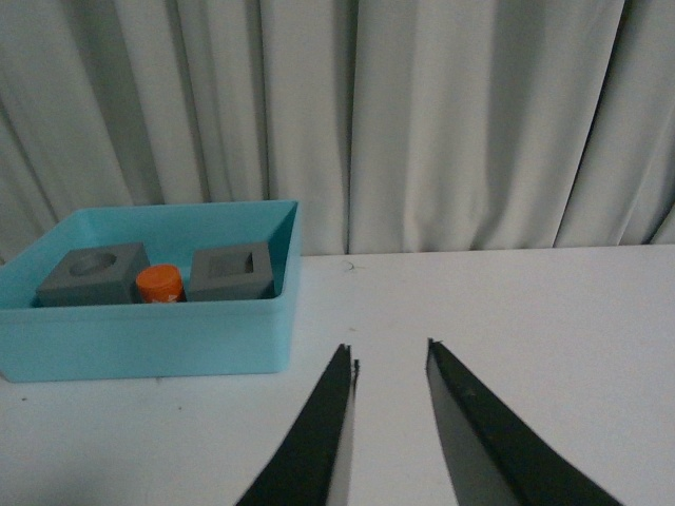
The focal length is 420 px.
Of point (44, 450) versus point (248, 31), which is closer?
point (44, 450)

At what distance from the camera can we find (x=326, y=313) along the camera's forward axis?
0.538 meters

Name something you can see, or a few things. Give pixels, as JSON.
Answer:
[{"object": "box", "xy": [148, 337]}]

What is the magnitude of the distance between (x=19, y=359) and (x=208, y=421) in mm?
209

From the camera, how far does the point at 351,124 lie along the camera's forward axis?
547mm

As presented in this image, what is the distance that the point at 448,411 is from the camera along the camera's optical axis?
87 millimetres

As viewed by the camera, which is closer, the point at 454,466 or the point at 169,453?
the point at 454,466

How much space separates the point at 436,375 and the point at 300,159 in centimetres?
50.3

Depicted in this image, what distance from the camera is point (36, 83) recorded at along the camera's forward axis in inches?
19.77

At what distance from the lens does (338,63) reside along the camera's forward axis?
505 millimetres

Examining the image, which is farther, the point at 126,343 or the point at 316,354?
the point at 316,354

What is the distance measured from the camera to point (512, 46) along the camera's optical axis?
49.8 centimetres

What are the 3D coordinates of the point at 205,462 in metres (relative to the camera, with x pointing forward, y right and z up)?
(0.363, -0.116, -0.178)

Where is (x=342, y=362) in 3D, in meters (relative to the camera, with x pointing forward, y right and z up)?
(0.095, 0.001, -0.024)

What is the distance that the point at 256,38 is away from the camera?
491 millimetres

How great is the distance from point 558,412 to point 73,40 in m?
0.669

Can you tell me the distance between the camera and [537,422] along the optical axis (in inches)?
15.47

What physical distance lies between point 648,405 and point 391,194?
375mm
